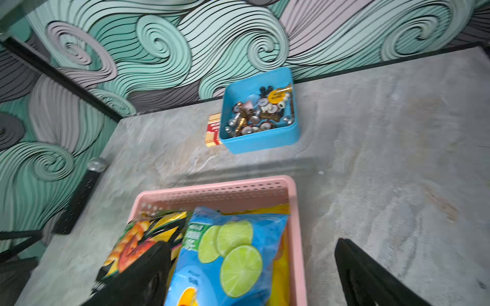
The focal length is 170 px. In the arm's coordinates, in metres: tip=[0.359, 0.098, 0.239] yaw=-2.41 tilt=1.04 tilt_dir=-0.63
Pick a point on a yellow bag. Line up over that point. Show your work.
Yellow bag: pixel (281, 264)
Where the gripper would land: (291, 256)
Offset right in the image ≈ -0.019 m
Offset up in the image ≈ -0.010 m
Image right, in the arm's axes = (cos(yaw), sin(yaw)) = (cos(-2.41), sin(-2.41)) = (-0.744, -0.668)
Image up, in the arm's axes = (-sin(yaw), cos(yaw)) = (0.668, -0.744)
Move = offset right × image right + offset up × image up = -0.019 × (-0.744, -0.668) + (-0.010) × (0.668, -0.744) = (0.007, 0.020) m
Target = tip + move = (0.359, 0.098) + (0.007, 0.020) = (0.366, 0.118) m
Length of the move = √(0.007² + 0.020²) = 0.021 m
Lined up to begin with (within 0.02 m)? 0.021 ≥ 0.02, so no
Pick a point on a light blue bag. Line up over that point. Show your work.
Light blue bag: pixel (228, 259)
Where the gripper would land: (291, 256)
Offset right in the image ≈ -0.062 m
Offset up in the image ≈ -0.005 m
Image right, in the arm's axes = (cos(yaw), sin(yaw)) = (cos(-2.41), sin(-2.41)) = (-0.744, -0.668)
Image up, in the arm's axes = (-sin(yaw), cos(yaw)) = (0.668, -0.744)
Move = offset right × image right + offset up × image up = -0.062 × (-0.744, -0.668) + (-0.005) × (0.668, -0.744) = (0.043, 0.045) m
Target = tip + move = (0.359, 0.098) + (0.043, 0.045) = (0.402, 0.143) m
Length of the move = √(0.043² + 0.045²) = 0.062 m
Lined up to begin with (within 0.02 m)? 0.062 ≥ 0.02, so no
